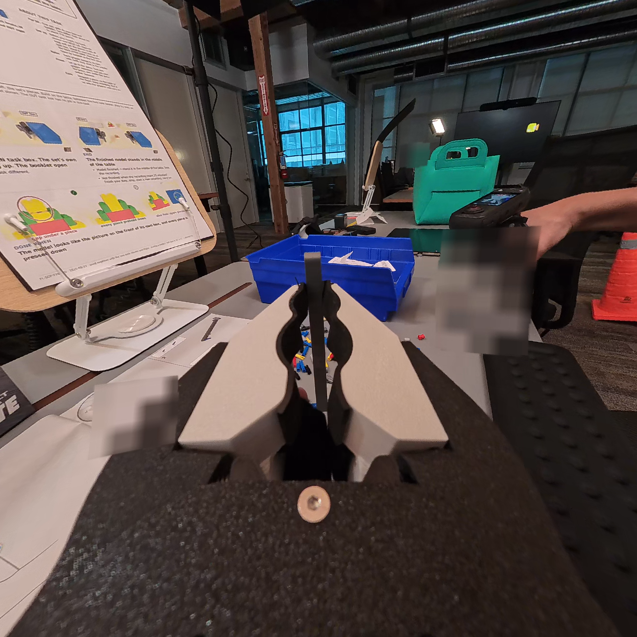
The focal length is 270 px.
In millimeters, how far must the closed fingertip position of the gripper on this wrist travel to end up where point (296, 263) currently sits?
335

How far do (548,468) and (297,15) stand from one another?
20.727 ft

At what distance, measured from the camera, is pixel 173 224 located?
45.8cm

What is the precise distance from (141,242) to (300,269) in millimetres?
249

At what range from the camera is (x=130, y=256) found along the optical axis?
1.276 feet

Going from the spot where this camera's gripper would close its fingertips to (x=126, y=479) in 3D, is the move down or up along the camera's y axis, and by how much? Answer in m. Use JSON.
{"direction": "down", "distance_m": 0.049}

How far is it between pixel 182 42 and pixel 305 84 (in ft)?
6.712

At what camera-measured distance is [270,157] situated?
4194 millimetres

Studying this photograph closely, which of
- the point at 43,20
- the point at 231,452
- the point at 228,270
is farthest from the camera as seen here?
the point at 228,270

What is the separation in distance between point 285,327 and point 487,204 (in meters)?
0.346

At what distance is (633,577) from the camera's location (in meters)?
0.154

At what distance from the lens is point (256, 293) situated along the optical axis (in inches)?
24.48

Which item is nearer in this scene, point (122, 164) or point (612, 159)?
point (122, 164)

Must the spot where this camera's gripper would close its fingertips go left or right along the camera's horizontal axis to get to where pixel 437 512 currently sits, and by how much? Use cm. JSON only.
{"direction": "right", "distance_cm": 2.2}

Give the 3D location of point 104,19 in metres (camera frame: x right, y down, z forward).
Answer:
(-2.446, -3.422, 3.057)

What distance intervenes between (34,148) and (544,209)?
669 mm

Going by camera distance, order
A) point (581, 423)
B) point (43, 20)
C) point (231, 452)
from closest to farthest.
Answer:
point (231, 452) → point (581, 423) → point (43, 20)

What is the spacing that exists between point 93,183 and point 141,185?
0.068 metres

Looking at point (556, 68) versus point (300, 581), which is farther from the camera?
point (556, 68)

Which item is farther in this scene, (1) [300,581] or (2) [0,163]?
(2) [0,163]

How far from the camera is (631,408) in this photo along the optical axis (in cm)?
110.8

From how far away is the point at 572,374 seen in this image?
0.990ft

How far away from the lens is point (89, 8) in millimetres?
2917

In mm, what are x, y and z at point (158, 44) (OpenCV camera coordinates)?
(-2164, -3690, 3605)

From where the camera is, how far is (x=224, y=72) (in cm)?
467.0

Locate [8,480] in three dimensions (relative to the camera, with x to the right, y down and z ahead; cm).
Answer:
(-28.0, 14.7, 24.1)

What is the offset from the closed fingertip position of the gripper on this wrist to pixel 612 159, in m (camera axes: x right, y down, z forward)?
(0.927, -0.487, 0.689)
